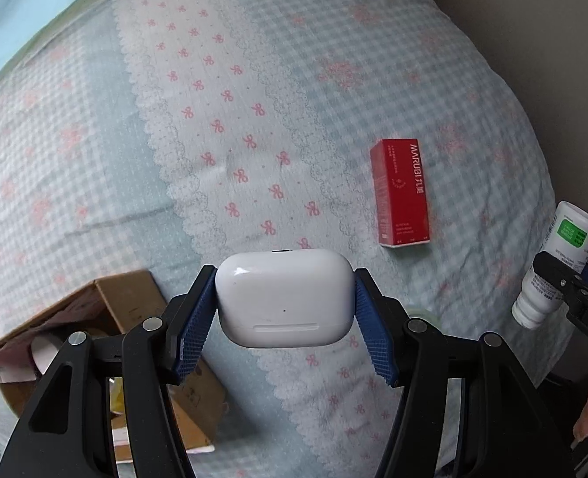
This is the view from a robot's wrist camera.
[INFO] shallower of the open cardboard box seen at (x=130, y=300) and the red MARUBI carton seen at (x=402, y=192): The open cardboard box.
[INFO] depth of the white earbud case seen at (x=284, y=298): 9.8 centimetres.
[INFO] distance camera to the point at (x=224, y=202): 26.6 centimetres.
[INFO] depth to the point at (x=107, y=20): 24.2 centimetres.
